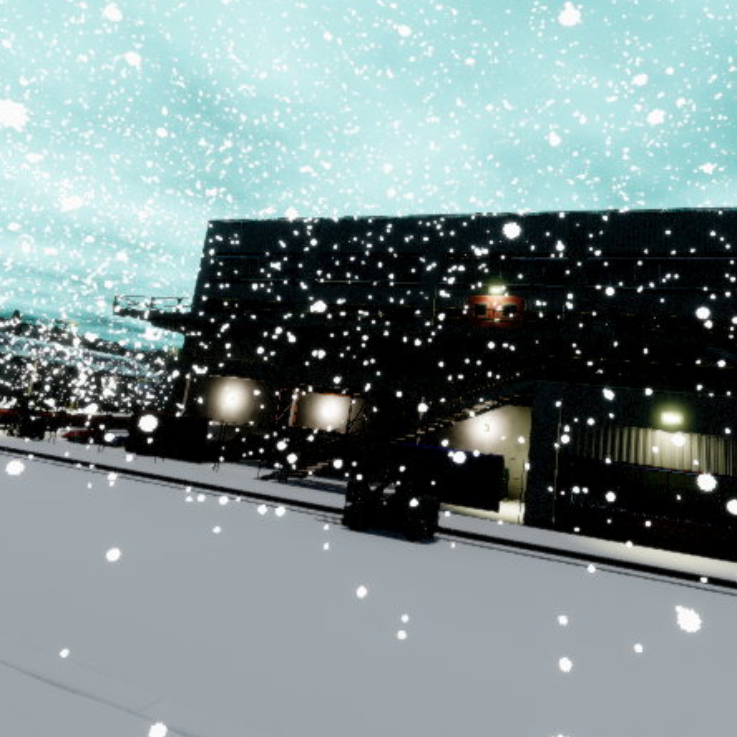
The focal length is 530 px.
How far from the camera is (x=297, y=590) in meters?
9.92

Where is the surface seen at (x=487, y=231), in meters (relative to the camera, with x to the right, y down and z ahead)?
(6.56, -7.54, 27.91)

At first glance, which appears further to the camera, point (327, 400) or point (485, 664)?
point (327, 400)

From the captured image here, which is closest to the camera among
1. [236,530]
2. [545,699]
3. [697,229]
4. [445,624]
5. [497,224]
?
[545,699]

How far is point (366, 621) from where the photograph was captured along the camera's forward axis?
28.6ft

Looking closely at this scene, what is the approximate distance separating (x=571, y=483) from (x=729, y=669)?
9997 millimetres

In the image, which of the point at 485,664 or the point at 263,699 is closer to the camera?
the point at 263,699

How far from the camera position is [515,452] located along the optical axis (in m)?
26.4

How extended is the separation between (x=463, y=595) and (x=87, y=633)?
6.26 metres

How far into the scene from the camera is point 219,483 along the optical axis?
20.0 m

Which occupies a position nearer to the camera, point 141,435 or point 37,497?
point 37,497

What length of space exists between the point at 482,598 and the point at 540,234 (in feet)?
71.2

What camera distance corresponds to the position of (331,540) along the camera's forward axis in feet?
46.2

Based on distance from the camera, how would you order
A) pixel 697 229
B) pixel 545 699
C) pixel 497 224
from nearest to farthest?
pixel 545 699
pixel 697 229
pixel 497 224

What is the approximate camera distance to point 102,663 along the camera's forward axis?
6.75m

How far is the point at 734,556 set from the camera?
50.5ft

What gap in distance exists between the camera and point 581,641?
28.1ft

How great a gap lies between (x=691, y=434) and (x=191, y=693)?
15940mm

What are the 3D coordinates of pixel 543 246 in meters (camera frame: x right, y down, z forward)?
(9.45, -6.59, 27.10)

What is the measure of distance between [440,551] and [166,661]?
8.35m

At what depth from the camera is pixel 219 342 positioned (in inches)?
1391

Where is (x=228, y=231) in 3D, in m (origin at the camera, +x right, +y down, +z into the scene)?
(-9.22, -9.38, 36.51)

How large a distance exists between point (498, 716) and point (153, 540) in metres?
8.76
